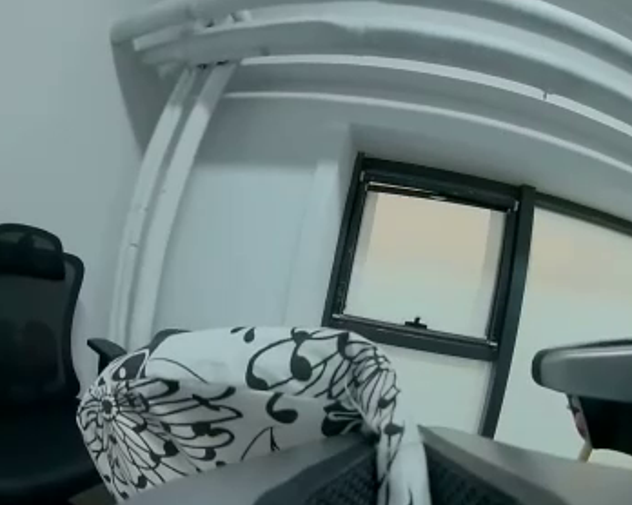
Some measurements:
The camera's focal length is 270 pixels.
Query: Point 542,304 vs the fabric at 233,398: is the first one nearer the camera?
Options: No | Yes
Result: No
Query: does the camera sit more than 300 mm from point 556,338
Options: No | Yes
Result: Yes
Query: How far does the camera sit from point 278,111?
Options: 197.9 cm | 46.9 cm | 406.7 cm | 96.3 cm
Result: 96.3 cm
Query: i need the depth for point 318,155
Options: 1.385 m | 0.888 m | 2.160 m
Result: 0.888 m
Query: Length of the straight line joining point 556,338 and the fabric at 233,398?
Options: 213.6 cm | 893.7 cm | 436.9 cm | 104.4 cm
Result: 104.4 cm
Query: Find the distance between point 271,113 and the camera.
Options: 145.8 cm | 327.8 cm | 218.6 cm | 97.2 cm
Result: 97.2 cm
